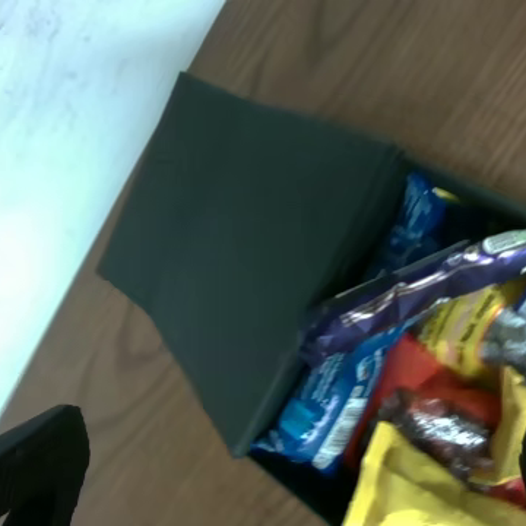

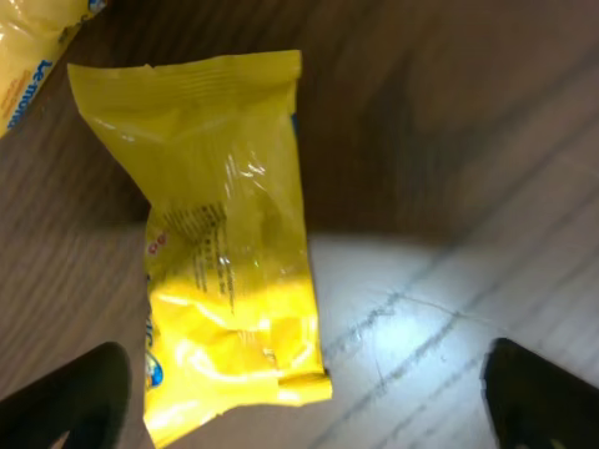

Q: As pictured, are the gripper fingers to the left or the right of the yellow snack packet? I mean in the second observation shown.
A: Right
